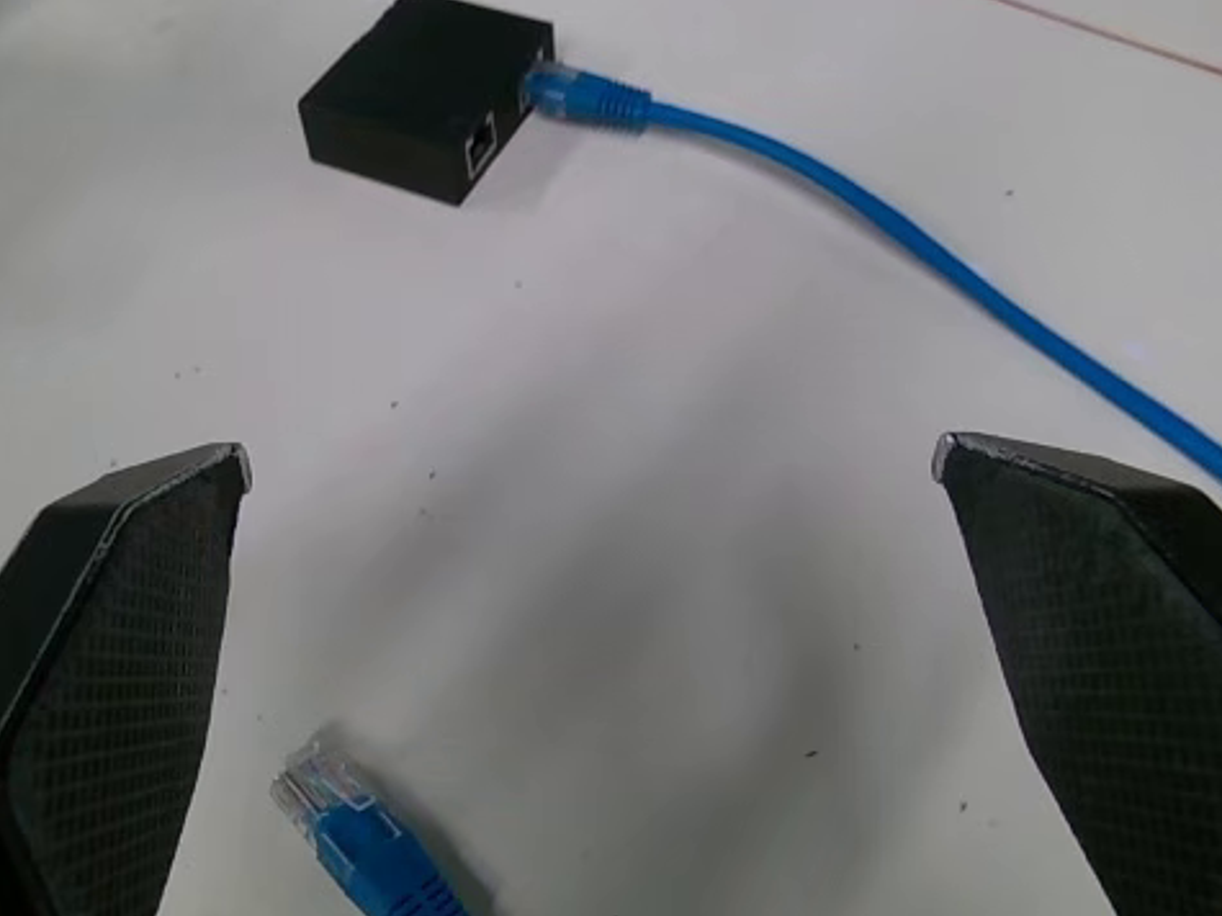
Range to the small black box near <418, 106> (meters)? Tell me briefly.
The estimated depth of the small black box near <418, 106> from the camera is 0.236 m.
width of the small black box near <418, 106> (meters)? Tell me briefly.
The physical width of the small black box near <418, 106> comes out to 0.046 m.
